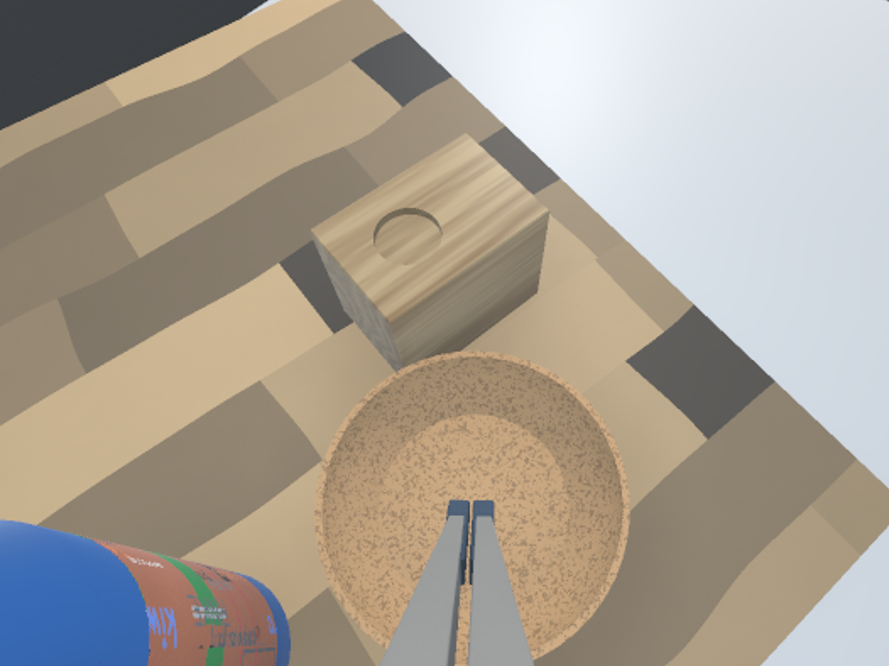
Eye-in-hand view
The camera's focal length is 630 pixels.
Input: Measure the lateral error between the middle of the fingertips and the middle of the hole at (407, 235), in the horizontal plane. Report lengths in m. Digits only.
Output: 0.092
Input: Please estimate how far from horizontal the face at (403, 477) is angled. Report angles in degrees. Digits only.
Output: 0
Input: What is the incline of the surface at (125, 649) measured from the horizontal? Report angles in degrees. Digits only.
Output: 90
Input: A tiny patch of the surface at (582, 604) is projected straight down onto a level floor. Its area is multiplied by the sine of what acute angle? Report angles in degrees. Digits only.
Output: 27
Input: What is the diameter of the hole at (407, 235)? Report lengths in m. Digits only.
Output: 0.023
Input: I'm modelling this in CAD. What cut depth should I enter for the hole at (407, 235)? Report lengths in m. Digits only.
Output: 0.004
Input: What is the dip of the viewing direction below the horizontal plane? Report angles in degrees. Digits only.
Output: 64
